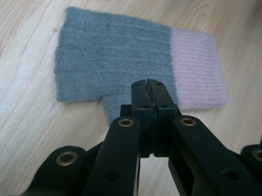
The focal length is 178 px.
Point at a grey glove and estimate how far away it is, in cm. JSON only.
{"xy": [124, 61], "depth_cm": 16.1}
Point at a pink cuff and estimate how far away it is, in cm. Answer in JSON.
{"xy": [195, 68], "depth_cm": 17.3}
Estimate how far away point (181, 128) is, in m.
0.07
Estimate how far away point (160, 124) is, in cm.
8.3
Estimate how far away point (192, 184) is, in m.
0.07
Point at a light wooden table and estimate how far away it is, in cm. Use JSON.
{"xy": [6, 94], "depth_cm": 14.4}
